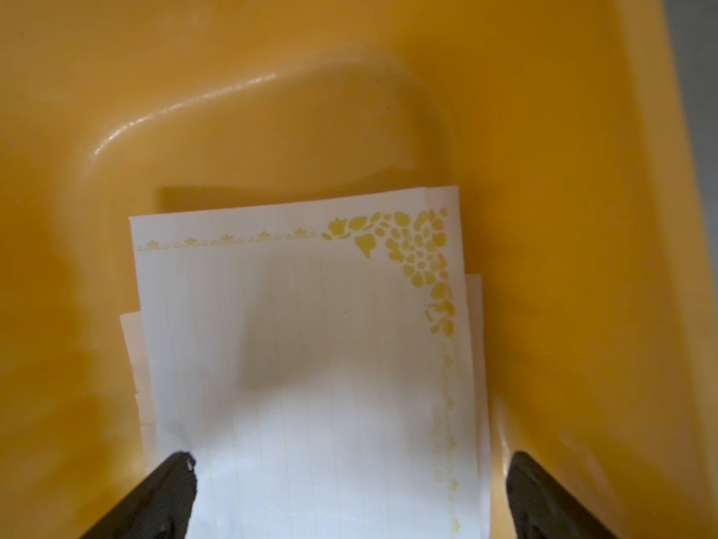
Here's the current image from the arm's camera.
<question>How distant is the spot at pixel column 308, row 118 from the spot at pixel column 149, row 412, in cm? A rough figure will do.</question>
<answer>11</answer>
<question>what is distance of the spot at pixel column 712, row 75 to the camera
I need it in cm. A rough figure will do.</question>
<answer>11</answer>
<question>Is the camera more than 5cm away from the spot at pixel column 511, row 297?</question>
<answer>yes</answer>
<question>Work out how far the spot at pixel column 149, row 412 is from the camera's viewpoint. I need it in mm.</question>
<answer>126</answer>
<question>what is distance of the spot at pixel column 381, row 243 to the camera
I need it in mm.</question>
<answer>108</answer>
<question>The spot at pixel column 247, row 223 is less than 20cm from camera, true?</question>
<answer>yes</answer>
